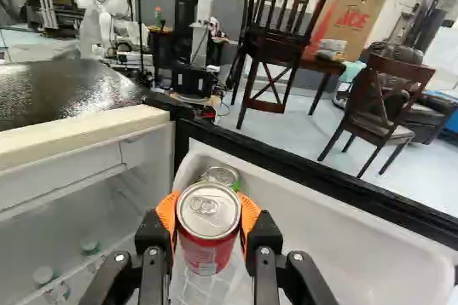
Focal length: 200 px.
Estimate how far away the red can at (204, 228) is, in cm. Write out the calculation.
Real span ≈ 4.1 cm
Edges: (180, 228), (237, 228)
Apparent span = 237 − 180 = 57 px
Distance from the camera = focal length × real span ÷ apparent span = 200 × 4.1 ÷ 57 = 14.4 cm
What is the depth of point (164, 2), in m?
2.62
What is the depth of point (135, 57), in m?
2.06
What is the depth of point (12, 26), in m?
4.56
